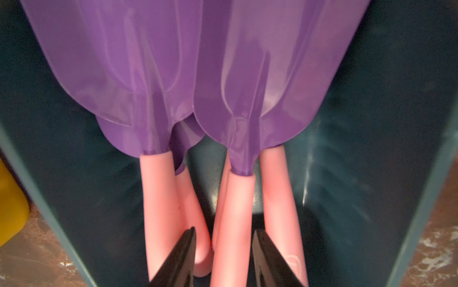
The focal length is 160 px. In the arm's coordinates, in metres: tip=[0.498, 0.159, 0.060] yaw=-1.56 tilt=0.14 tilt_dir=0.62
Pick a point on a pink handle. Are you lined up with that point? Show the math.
Pink handle: at (280, 212)
Going straight down, the gripper lands at: (224, 236)
Gap right in the picture ≈ 0.034 m
Gap up in the picture ≈ 0.009 m
Picture right, in the arm's axes = (cos(yaw), sin(yaw)) = (cos(-1.56), sin(-1.56)) = (0.011, -1.000)
Picture up, in the arm's axes = (-sin(yaw), cos(yaw)) = (1.000, 0.011)
Move = gap right × picture right + gap up × picture up = 0.034 × (0.011, -1.000) + 0.009 × (1.000, 0.011) = (0.009, -0.034) m
Target = tip + move = (0.498, 0.159) + (0.009, -0.034) = (0.507, 0.125) m
Distance to move = √(0.009² + (-0.034)²) = 0.035 m
Lined up (within 0.02 m)? 0.035 ≥ 0.02, so no
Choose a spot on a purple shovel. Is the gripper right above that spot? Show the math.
Purple shovel: at (274, 46)
Going straight down, the gripper lands at: (224, 236)
Gap right in the picture ≈ 0.021 m
Gap up in the picture ≈ 0.094 m
Picture right, in the arm's axes = (cos(yaw), sin(yaw)) = (cos(-1.56), sin(-1.56)) = (0.011, -1.000)
Picture up, in the arm's axes = (-sin(yaw), cos(yaw)) = (1.000, 0.011)
Move = gap right × picture right + gap up × picture up = 0.021 × (0.011, -1.000) + 0.094 × (1.000, 0.011) = (0.094, -0.020) m
Target = tip + move = (0.498, 0.159) + (0.094, -0.020) = (0.592, 0.139) m
Distance to move = √(0.094² + (-0.020)²) = 0.096 m
Lined up (within 0.02 m)? 0.096 ≥ 0.02, so no
